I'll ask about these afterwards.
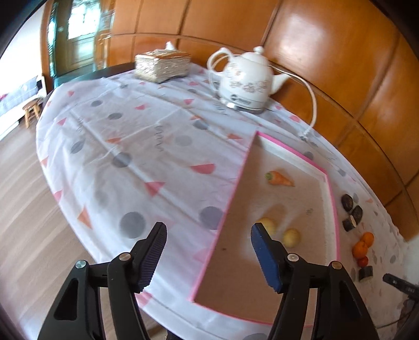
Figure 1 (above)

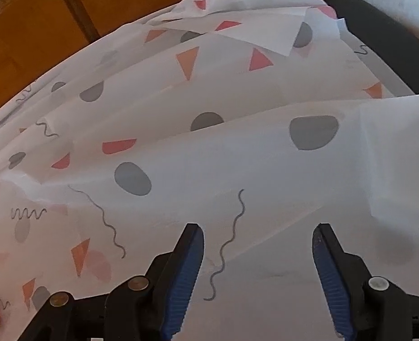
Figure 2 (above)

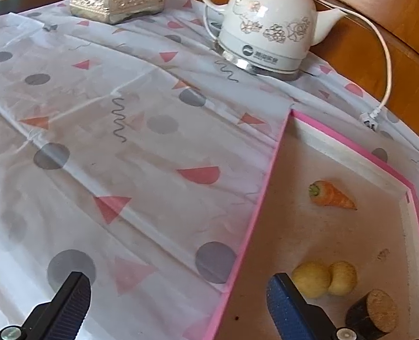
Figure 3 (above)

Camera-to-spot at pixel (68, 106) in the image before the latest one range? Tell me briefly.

About 26.7 centimeters.

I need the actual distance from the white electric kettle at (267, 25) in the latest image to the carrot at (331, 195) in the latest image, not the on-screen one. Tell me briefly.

About 27.1 centimeters, straight-line.

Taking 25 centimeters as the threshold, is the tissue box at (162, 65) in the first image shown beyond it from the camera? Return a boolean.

True

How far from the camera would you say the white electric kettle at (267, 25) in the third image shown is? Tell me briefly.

37.8 centimeters from the camera.

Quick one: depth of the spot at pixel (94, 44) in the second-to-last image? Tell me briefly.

Roughly 33.5 centimeters.

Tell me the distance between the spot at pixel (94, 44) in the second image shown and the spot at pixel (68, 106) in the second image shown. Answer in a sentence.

I get 12.6 centimeters.

